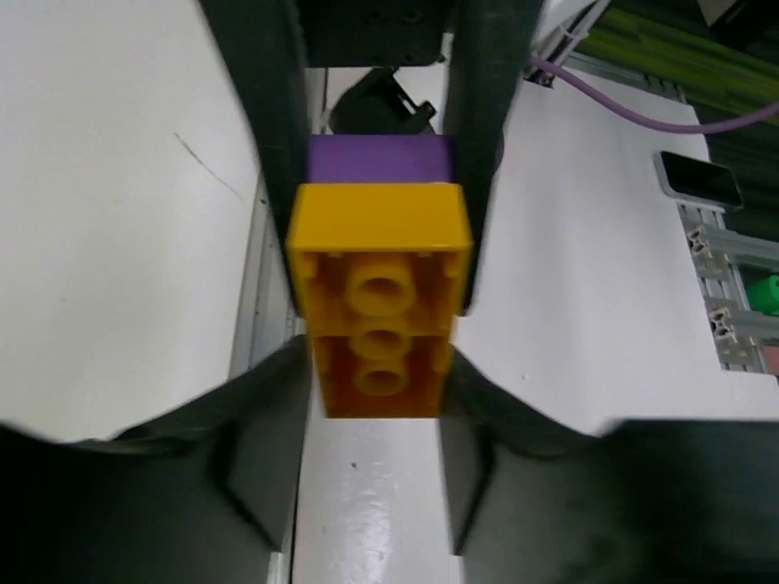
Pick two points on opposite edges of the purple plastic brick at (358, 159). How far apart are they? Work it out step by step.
True size ≈ 3.1 cm
Edge pixels: (309, 160), (448, 158)
Size in pixels = sqrt((448 - 309)^2 + (160 - 158)^2) = 139 px
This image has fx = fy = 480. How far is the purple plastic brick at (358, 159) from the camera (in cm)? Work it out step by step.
Depth = focal length * true size / size in pixels = 480 * 3.1 / 139 = 10.7 cm
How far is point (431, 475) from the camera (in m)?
0.425
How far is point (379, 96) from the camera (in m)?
0.381
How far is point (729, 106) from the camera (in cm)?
266.4
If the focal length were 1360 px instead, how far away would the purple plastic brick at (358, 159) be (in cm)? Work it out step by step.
Depth = focal length * true size / size in pixels = 1360 * 3.1 / 139 = 30.3 cm
